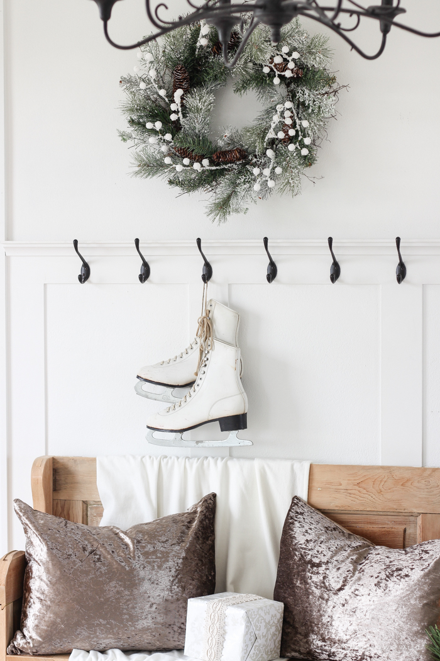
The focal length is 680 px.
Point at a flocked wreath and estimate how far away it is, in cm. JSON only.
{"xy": [232, 152], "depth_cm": 183.5}
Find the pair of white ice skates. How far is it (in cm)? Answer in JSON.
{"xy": [200, 382], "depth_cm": 184.0}
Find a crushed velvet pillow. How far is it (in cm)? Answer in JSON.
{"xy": [112, 580], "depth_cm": 168.2}
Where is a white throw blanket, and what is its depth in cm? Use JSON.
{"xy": [235, 509], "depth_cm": 185.5}
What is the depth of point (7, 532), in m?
1.99
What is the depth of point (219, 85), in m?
1.90
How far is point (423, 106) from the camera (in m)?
1.91
